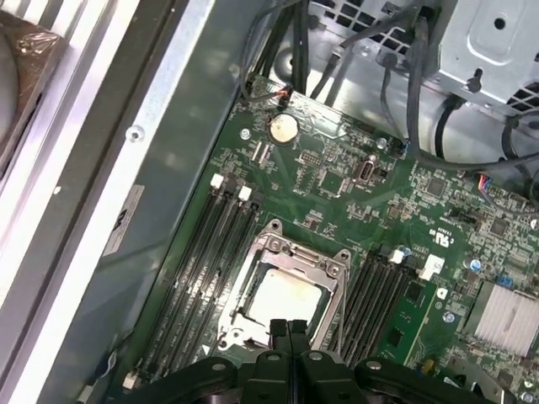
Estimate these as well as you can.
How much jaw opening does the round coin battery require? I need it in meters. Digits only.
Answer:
0.021
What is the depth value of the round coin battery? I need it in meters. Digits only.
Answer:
0.238
